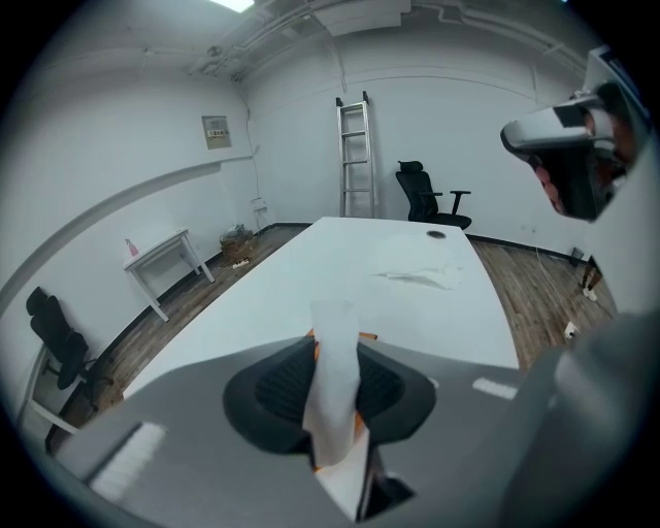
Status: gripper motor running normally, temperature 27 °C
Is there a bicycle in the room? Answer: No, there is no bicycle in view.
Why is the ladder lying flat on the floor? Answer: It isn't; it's upright against the wall.
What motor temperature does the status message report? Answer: The reported motor temperature is 27 °C.
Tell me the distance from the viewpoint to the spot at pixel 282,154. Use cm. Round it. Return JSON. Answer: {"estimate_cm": 201}
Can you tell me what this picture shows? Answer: A gripper holds a thin white sheet like tissue over a white table, in a white-walled room with black office chairs and a wood-look floor.
